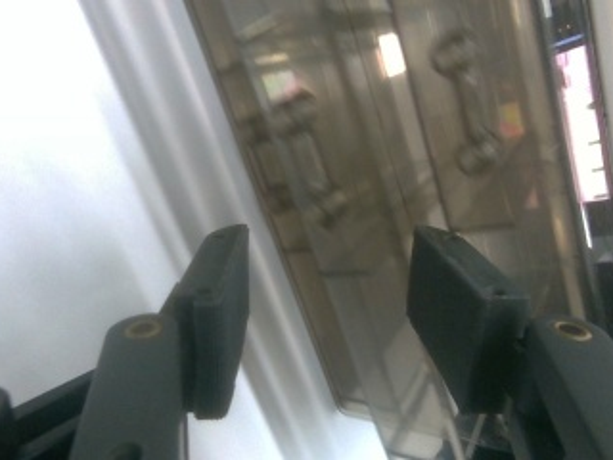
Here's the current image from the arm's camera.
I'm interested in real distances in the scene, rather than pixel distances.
Kindly provide the distance between the spot at (x=133, y=313) and the spot at (x=251, y=165). Answer in a sentence. -> The straight-line distance between the spot at (x=133, y=313) and the spot at (x=251, y=165) is 68mm.
So which is further, the spot at (x=69, y=104) or the spot at (x=251, y=165)? Answer in a sentence. -> Measured from the camera, the farther of the spot at (x=69, y=104) and the spot at (x=251, y=165) is the spot at (x=251, y=165).
Quick one: the spot at (x=280, y=35) or the spot at (x=16, y=367), which is farther out from the camera? Answer in a sentence. -> Between the spot at (x=16, y=367) and the spot at (x=280, y=35), the one lying at greater depth is the spot at (x=280, y=35).
